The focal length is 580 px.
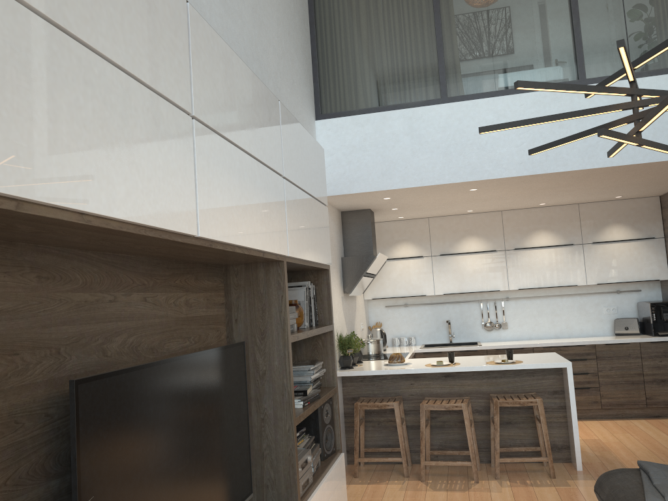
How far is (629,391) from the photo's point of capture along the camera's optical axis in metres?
6.19

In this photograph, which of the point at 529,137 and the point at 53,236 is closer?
the point at 53,236

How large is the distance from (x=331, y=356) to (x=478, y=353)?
130 inches

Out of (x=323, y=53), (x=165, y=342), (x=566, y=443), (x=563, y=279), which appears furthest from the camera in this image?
(x=563, y=279)

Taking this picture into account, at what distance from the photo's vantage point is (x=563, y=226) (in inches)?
264

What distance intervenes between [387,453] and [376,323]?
244cm

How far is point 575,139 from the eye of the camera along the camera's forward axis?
250 centimetres

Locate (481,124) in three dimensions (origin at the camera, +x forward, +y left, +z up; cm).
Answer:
(493, -126, 108)

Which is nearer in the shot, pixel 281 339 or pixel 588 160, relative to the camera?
pixel 281 339

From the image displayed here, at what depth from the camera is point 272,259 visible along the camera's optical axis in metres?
2.67

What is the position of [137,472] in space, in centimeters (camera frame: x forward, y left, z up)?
(173, 59, -66)

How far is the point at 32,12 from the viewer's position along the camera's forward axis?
1151 millimetres

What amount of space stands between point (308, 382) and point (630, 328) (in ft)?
15.5

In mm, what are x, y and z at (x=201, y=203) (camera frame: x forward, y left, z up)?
(1866, 426, 153)

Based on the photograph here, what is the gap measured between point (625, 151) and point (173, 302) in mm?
3948

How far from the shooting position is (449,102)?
5.02m

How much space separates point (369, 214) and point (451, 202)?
0.85 m

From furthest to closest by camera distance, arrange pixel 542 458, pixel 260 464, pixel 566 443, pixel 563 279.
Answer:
pixel 563 279
pixel 566 443
pixel 542 458
pixel 260 464

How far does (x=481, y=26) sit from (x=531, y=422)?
3.43 m

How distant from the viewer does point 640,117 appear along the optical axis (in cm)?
223

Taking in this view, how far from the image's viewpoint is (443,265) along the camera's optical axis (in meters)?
6.96

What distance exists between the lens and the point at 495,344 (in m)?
6.65

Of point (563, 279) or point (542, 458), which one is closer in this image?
point (542, 458)
